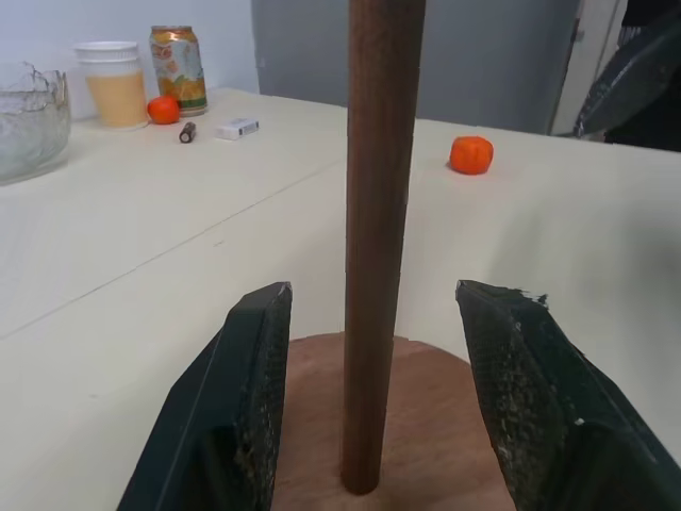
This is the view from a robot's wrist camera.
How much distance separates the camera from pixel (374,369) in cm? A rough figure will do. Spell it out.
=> ten centimetres
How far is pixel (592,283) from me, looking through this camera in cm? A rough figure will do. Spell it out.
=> twenty-six centimetres
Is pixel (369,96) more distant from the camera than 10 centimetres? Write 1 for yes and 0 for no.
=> 0
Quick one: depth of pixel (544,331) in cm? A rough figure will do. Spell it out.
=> seven centimetres
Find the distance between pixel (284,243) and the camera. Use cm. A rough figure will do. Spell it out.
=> thirty centimetres
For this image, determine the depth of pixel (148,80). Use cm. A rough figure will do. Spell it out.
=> sixty-seven centimetres
